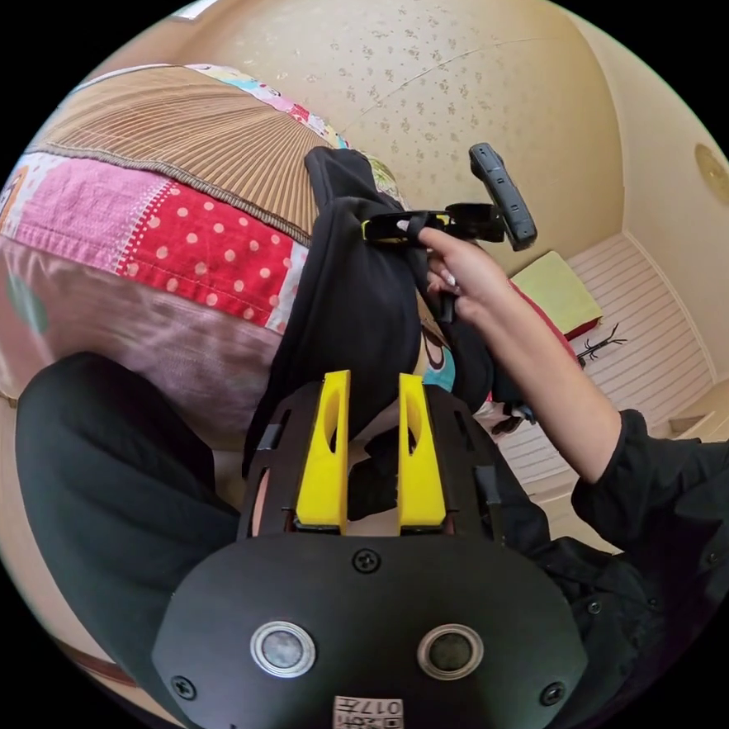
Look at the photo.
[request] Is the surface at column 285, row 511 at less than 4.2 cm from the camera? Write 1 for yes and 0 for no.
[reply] 0
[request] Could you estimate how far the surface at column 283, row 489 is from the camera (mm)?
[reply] 66 mm.
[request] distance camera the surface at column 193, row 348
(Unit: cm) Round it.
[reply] 22 cm.
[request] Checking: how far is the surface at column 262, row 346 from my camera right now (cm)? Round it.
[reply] 25 cm.
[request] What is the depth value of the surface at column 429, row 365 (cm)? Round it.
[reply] 46 cm.
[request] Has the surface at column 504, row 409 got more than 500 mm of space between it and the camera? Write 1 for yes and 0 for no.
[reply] 1
